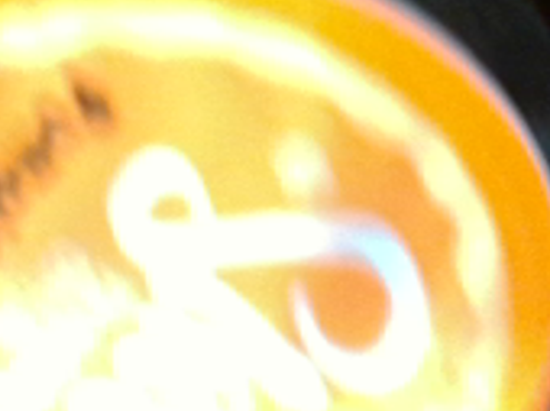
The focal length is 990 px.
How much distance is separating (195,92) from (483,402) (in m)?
0.028

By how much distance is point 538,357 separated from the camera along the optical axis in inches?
2.48

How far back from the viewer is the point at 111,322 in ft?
0.209

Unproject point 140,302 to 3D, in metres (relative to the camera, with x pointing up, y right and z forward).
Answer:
(-0.006, -0.009, 0.063)

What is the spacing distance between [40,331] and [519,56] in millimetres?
37

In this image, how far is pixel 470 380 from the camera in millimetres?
64

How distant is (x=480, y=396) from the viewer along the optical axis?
2.56 inches

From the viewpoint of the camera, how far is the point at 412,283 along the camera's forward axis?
0.061 meters

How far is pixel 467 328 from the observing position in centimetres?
6.2

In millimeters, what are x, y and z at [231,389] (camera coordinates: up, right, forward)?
(-12, -3, 66)

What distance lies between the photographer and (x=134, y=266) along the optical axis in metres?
0.061

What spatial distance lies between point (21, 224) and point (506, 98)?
3.7cm

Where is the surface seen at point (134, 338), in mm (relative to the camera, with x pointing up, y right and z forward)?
(-9, -9, 64)

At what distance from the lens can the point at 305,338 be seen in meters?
0.064

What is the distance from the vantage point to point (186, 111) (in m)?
0.055

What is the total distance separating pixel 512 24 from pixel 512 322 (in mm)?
20
